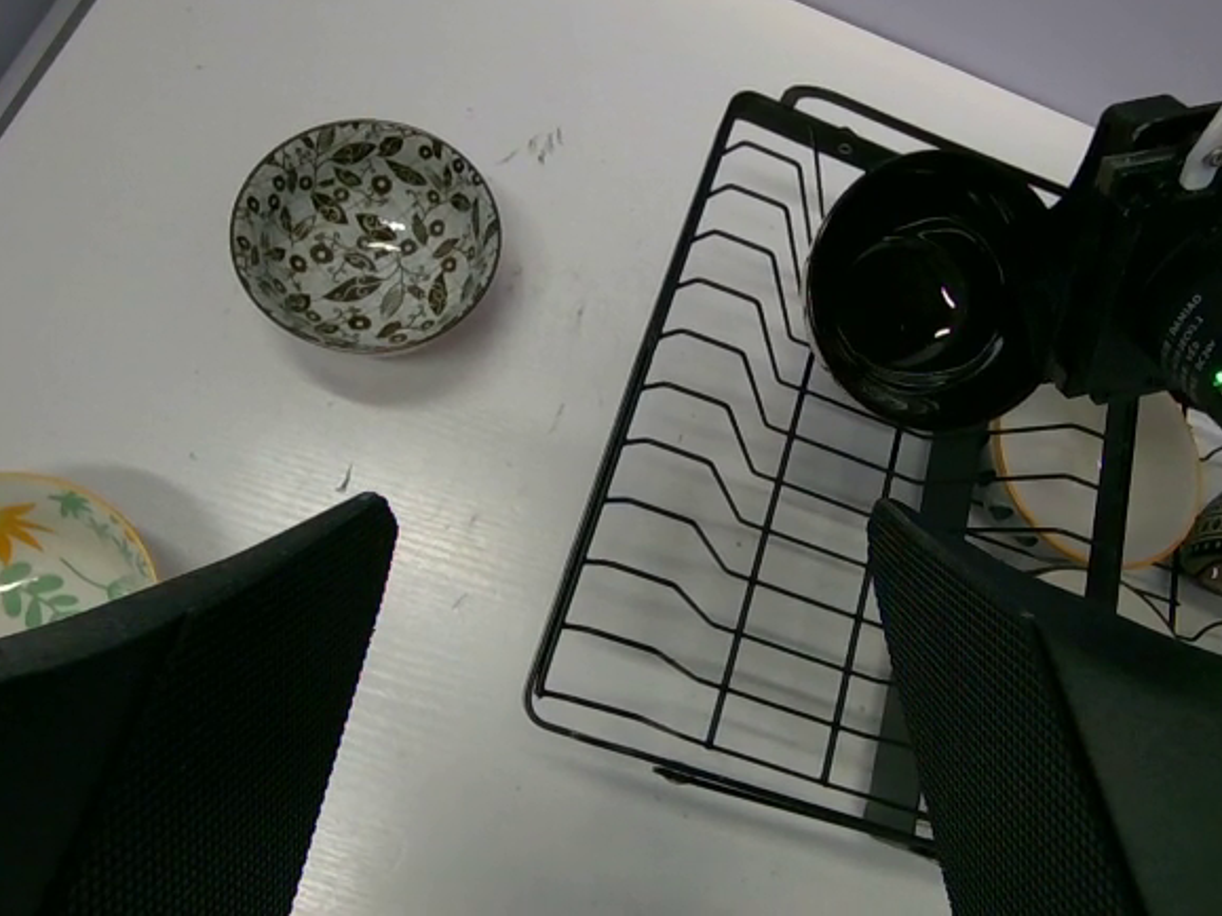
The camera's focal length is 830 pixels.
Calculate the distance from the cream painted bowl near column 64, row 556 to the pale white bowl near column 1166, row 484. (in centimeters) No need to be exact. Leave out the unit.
51

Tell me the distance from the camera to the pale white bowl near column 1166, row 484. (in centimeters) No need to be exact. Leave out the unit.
41

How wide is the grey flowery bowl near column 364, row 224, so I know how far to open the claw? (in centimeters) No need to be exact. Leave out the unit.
12

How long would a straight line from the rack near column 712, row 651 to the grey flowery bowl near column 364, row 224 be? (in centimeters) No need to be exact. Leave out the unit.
28

